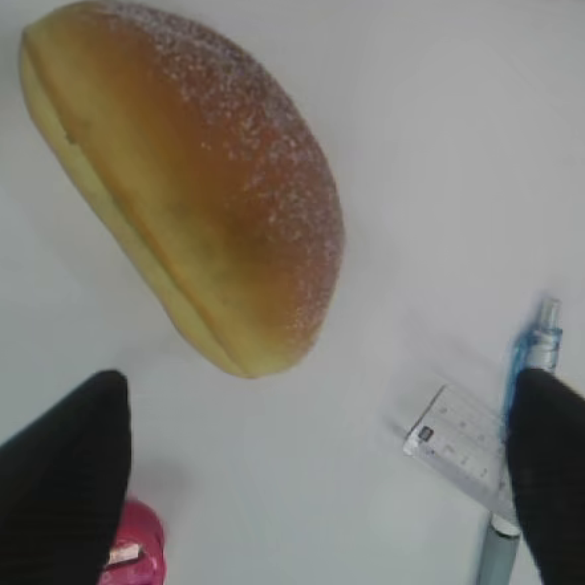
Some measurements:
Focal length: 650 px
Q: If you reflected this image in a mirror held along its bottom edge, would the reflection show the roll seen at 189,150 to the left or right of the pen seen at 539,345?
A: left
Q: Say the roll seen at 189,150 is blown leftward. Does it drift toward the middle or the edge of the image?
A: the edge
Q: The pen seen at 539,345 sits toward which compass direction, east or west, if this photo was taken with the camera level and looking north?
A: east
Q: Using screen coordinates where y increases downward, is the dy needed to move a cursor from the pink pencil sharpener seen at 135,564 to the roll seen at 189,150 negative or positive?
A: negative
Q: Working up from the photo's lower edge, would the pink pencil sharpener seen at 135,564 be met sooner than the roll seen at 189,150?
A: yes
